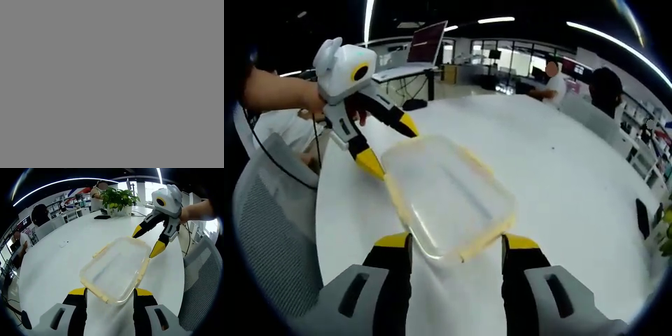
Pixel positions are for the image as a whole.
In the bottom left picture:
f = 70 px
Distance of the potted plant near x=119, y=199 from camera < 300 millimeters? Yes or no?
no
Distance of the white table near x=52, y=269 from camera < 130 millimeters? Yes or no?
no
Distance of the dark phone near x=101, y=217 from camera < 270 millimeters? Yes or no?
no
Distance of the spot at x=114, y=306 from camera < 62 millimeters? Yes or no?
no
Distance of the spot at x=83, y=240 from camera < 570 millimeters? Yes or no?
yes
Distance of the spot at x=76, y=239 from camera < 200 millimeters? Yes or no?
no
